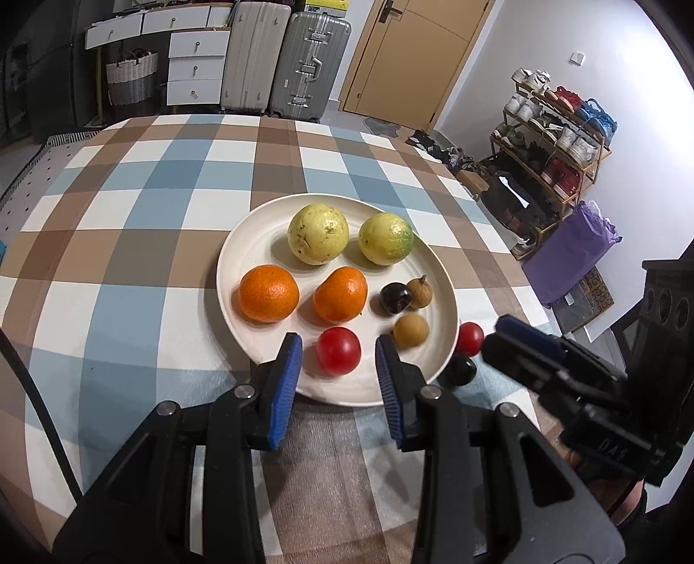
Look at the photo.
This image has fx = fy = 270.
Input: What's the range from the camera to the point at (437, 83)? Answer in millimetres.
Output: 1805 millimetres or so.
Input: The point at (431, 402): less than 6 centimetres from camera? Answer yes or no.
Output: No
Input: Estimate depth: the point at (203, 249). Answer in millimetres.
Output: The depth is 209 millimetres.
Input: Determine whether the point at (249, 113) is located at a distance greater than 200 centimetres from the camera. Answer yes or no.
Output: No
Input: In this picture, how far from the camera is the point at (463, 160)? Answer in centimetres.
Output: Close to 166.7 centimetres.
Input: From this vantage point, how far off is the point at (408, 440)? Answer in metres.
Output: Somewhere near 0.066 metres.
